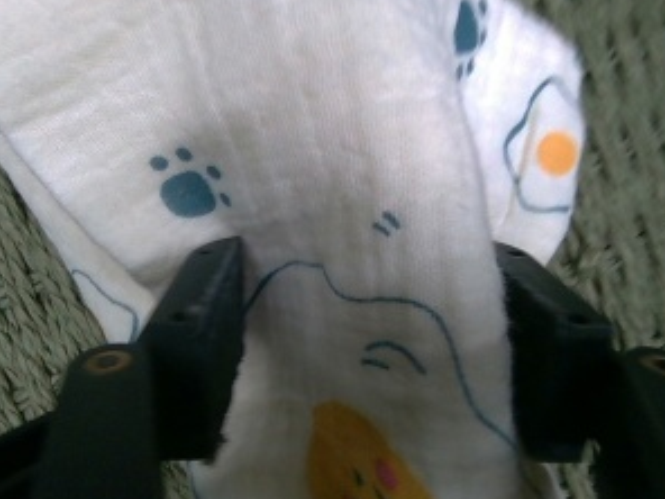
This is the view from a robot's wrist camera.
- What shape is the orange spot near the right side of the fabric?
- Round, like an egg yolk
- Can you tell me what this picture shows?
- A white cloth printed with blue paw prints, wavy blue lines and orange-yellow shapes lies on a green woven surface between two black gripper fingers.
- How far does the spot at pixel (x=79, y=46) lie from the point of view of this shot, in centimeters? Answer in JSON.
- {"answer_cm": 9.4}
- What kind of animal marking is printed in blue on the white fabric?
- Paw prints
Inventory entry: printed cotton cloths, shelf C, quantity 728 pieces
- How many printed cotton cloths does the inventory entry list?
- The entry lists 728 pieces.
